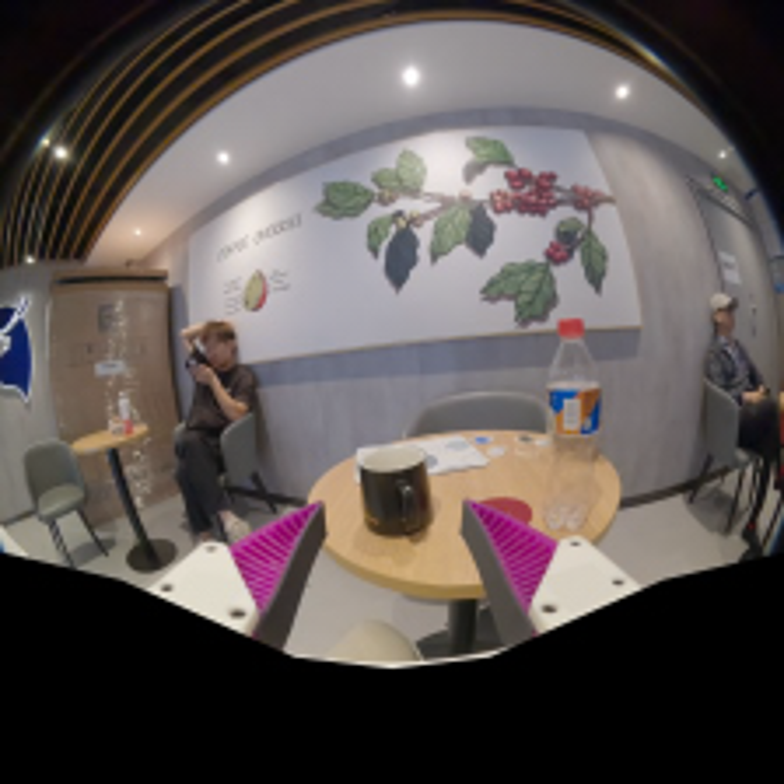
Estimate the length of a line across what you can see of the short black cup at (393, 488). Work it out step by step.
Actual size ≈ 8.4 cm
Edge pixels: (362, 488), (428, 488)
Size in the image = 428 - 362 = 66 px
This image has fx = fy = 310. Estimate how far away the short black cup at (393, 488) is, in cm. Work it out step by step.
Distance = focal length × actual size / size in the image = 310 × 8.4 / 66 = 39.5 cm
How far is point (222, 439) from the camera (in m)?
1.54
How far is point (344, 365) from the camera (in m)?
1.70
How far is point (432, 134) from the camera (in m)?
1.22
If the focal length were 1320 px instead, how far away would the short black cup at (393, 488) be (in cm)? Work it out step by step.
Distance = focal length × actual size / size in the image = 1320 × 8.4 / 66 = 168.0 cm
